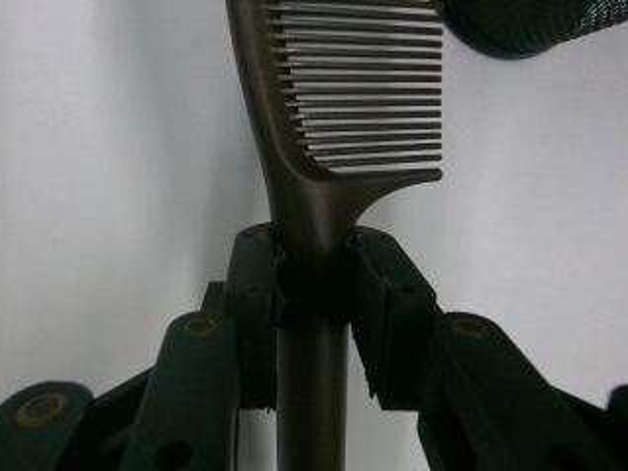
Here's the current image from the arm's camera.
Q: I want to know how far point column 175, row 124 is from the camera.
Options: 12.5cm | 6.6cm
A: 12.5cm
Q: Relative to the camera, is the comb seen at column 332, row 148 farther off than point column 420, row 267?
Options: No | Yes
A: No
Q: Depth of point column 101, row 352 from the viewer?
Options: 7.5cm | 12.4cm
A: 12.4cm
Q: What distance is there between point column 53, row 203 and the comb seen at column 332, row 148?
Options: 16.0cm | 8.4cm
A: 8.4cm
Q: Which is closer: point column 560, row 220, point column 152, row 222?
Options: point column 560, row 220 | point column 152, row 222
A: point column 152, row 222
